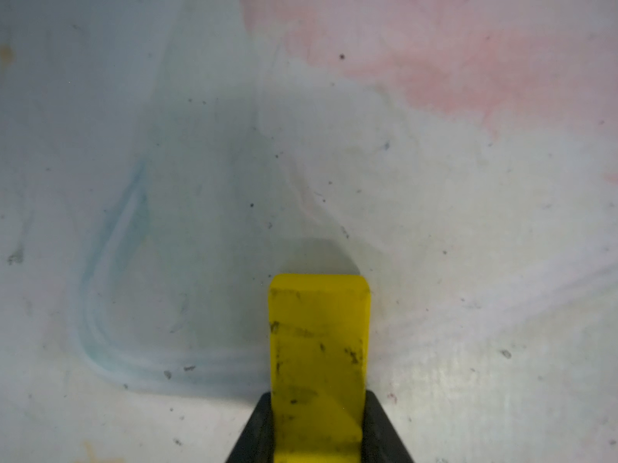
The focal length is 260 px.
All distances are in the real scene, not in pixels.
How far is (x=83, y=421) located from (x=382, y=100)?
0.15 m

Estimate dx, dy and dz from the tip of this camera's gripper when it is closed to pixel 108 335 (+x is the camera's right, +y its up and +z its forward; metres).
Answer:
(-0.075, 0.021, 0.002)

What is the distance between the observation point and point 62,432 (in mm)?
102

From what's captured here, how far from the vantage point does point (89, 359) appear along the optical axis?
0.10m

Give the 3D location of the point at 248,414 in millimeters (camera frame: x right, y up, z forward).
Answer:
(-22, -63, 93)

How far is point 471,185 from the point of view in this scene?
0.08m

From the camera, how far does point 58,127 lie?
8.4cm

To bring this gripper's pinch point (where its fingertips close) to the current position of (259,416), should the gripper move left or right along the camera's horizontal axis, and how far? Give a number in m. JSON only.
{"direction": "left", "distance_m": 0.018}

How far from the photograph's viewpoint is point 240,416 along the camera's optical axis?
0.09 m

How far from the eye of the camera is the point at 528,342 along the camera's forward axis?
0.08 m

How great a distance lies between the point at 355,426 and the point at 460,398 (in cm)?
4.1

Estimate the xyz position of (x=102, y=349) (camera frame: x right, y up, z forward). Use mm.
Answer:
(-75, -40, 95)

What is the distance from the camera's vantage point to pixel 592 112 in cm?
7.1

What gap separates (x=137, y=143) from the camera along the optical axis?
0.273ft

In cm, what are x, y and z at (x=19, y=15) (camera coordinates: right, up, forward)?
(-8.2, 5.7, 8.0)

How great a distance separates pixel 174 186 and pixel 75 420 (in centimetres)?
9.8

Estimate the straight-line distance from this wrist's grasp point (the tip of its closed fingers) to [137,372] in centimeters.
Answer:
6.7

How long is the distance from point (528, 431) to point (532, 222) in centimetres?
7.2

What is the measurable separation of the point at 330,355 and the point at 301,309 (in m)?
0.01

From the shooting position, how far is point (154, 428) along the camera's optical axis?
0.10m

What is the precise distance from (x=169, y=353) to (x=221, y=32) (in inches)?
3.83

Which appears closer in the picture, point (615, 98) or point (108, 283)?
point (615, 98)
